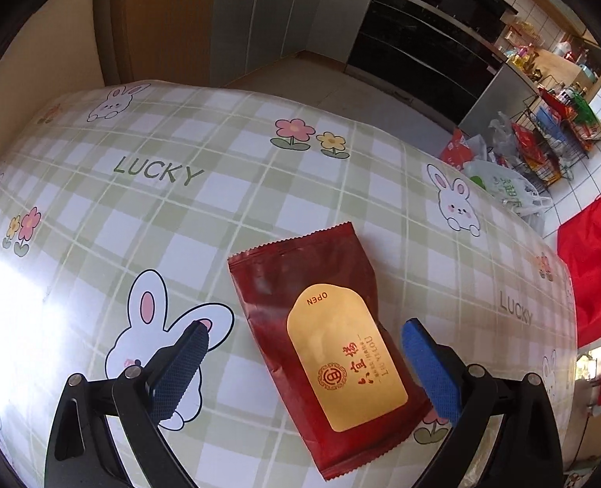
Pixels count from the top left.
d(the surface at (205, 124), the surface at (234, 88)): 105.7cm.
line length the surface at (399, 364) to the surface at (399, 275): 7.5cm.
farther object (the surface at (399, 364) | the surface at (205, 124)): The surface at (205, 124).
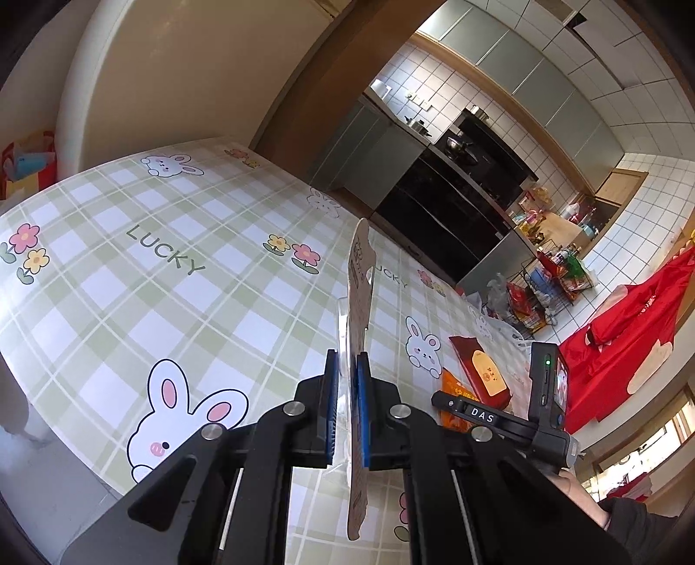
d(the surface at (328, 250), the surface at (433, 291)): 25.7cm.
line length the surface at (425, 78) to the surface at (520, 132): 104.0cm.
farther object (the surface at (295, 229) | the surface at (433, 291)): The surface at (433, 291).
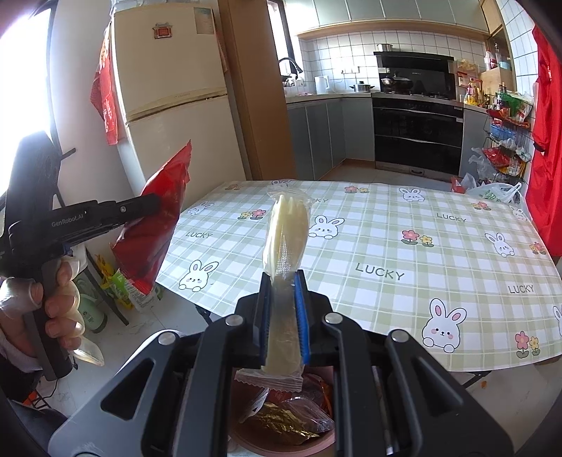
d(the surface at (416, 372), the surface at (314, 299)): 5.6cm.
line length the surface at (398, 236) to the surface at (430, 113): 179.4cm.
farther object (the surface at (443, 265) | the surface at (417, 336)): The surface at (443, 265).
